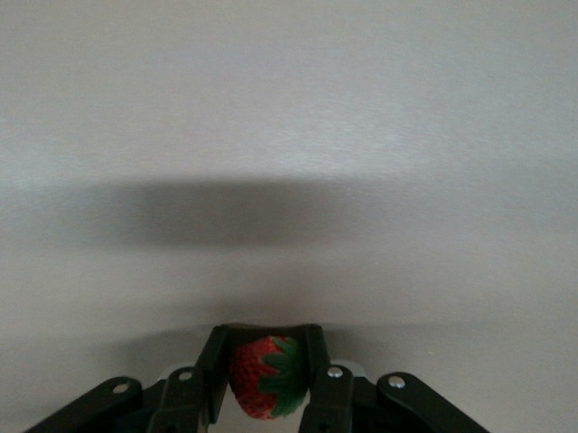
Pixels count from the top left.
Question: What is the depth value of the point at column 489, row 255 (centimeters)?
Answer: Roughly 14.8 centimeters.

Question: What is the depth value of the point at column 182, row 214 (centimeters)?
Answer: Roughly 14.9 centimeters.

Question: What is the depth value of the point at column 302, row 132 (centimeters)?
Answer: Roughly 14.4 centimeters.

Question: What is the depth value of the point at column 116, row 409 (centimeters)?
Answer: Roughly 10.1 centimeters.

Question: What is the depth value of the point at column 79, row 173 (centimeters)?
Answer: Roughly 14.6 centimeters.

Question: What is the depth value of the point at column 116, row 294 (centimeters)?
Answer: Roughly 15.1 centimeters.

